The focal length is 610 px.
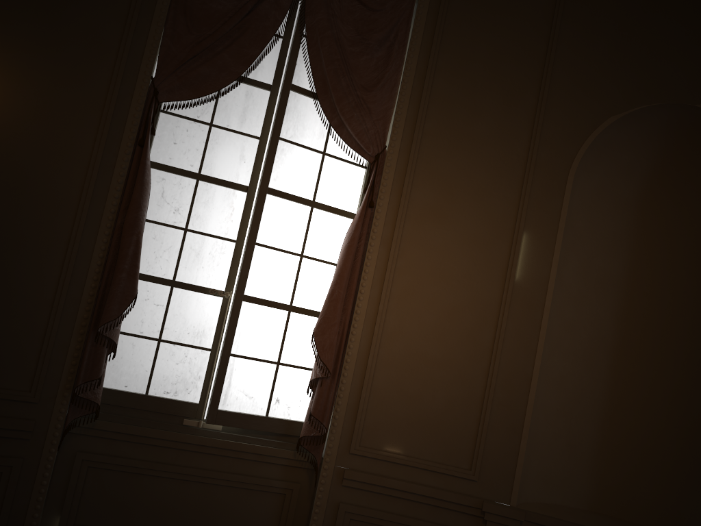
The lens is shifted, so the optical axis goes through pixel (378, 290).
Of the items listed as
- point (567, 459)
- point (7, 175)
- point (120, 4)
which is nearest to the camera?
point (7, 175)

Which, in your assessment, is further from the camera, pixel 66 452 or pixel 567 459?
pixel 567 459

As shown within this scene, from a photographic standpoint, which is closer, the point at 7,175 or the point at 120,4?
the point at 7,175

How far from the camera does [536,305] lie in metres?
3.29

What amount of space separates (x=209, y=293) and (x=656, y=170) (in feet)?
8.83

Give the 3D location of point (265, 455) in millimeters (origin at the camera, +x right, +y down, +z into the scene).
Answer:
(-641, 928, 3437)

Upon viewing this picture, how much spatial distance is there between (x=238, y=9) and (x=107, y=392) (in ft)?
7.12

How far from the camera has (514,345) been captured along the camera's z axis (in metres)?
3.28

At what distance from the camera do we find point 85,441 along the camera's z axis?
3.22 m

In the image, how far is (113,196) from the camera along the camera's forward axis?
306cm

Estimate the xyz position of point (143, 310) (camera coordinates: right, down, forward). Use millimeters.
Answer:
(-1289, 107, 3329)

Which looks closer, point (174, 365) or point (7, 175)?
point (7, 175)

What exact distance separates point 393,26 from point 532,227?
1.40 metres

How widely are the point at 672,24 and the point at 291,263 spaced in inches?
97.7

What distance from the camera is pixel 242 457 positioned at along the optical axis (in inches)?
134

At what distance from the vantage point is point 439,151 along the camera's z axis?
11.4ft

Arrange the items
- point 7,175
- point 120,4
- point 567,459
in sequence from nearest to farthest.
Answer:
point 7,175, point 120,4, point 567,459

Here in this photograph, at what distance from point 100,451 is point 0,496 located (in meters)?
0.51

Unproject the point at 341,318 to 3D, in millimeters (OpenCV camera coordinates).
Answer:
(-203, 151, 3304)

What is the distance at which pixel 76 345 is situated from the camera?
2984mm

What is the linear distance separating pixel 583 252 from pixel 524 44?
125cm

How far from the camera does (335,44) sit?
3.46 m

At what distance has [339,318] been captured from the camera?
10.7 feet
